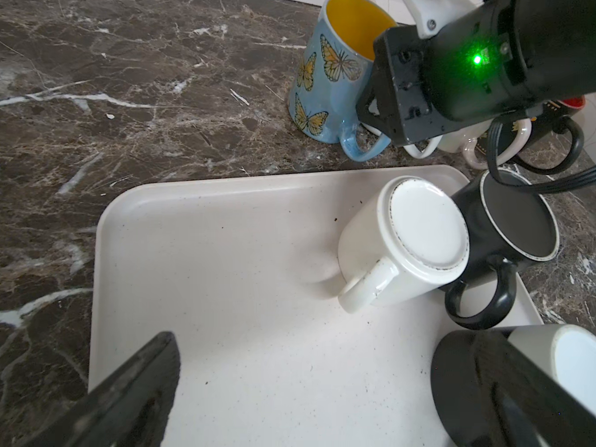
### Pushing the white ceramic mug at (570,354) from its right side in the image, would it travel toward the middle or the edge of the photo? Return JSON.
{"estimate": "the middle"}

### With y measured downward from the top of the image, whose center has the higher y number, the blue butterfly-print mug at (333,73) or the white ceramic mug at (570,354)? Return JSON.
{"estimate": "the white ceramic mug"}

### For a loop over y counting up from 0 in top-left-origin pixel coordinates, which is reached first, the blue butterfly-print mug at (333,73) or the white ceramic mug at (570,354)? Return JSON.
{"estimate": "the blue butterfly-print mug"}

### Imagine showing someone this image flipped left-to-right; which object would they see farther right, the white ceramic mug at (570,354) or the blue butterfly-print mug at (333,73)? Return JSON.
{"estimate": "the blue butterfly-print mug"}

